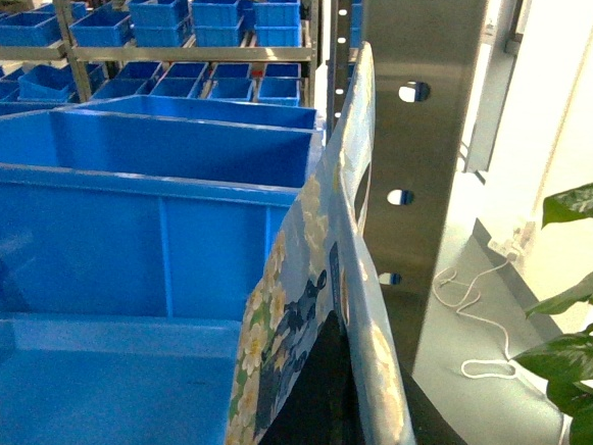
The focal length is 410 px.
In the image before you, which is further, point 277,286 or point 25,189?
point 25,189

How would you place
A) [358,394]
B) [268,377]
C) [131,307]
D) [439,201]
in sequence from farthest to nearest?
[131,307]
[439,201]
[268,377]
[358,394]

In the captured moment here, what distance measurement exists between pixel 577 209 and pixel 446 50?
793mm

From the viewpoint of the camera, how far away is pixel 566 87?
4.285ft

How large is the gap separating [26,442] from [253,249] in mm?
239

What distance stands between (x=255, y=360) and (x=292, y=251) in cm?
5.5

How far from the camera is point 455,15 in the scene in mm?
168

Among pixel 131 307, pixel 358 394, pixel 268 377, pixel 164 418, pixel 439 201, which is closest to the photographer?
pixel 358 394

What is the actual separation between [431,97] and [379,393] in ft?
0.493

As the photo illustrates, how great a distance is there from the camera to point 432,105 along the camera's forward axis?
0.185 meters

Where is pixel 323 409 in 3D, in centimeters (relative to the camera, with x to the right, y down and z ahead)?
(0.4, 3.1, 6.6)

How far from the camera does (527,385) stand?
1354 mm

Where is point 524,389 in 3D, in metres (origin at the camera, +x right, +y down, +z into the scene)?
(0.766, 0.563, 1.338)

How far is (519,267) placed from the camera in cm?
165.8

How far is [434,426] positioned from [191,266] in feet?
1.168

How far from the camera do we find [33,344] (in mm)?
419

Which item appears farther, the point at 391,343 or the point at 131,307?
the point at 131,307

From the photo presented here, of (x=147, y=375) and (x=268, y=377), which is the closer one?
(x=268, y=377)

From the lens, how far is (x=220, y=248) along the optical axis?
38.9cm

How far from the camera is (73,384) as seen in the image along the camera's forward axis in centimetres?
38.1

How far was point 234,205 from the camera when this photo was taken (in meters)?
0.371

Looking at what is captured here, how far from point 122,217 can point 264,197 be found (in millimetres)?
133

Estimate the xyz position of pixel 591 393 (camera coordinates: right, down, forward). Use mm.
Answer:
(694, 403, 932)
